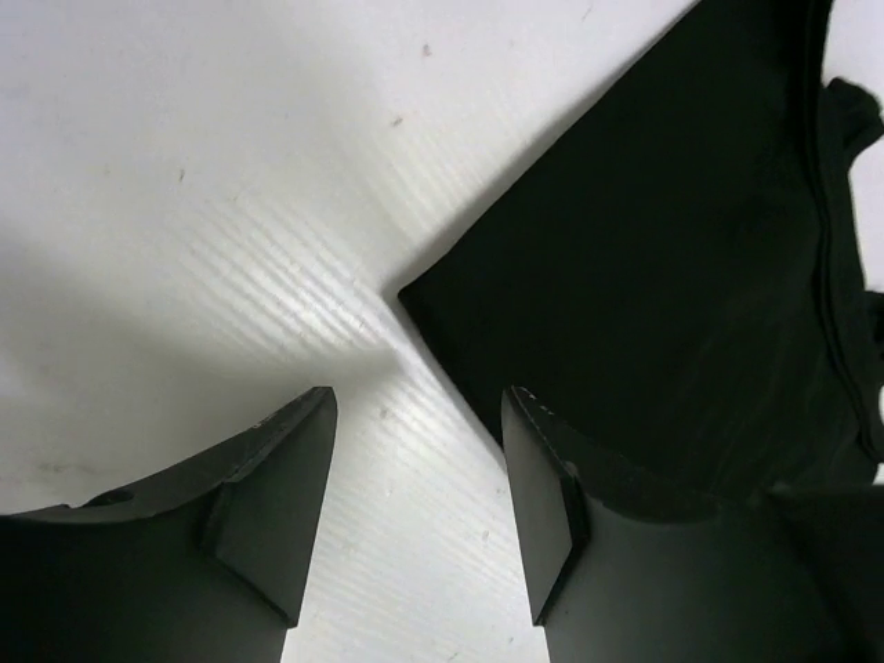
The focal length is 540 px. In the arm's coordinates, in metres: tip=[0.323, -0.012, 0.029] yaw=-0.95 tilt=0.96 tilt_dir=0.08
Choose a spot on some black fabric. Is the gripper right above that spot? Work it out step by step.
Black fabric: at (660, 282)
Going straight down, the gripper lands at: (380, 389)
Offset right in the image ≈ 0.143 m
Offset up in the image ≈ 0.032 m
Image right, in the arm's axes = (cos(yaw), sin(yaw)) = (cos(-0.95), sin(-0.95)) = (0.582, -0.813)
Image up, in the arm's axes = (-sin(yaw), cos(yaw)) = (0.813, 0.582)
Move = offset right · image right + offset up · image up = 0.143 · (0.582, -0.813) + 0.032 · (0.813, 0.582) = (0.109, -0.098) m
Target = tip + move = (0.323, -0.012) + (0.109, -0.098) = (0.432, -0.110) m
Length of the move = √(0.109² + (-0.098)²) = 0.147 m
Lined up (within 0.02 m)? 0.147 ≥ 0.02, so no
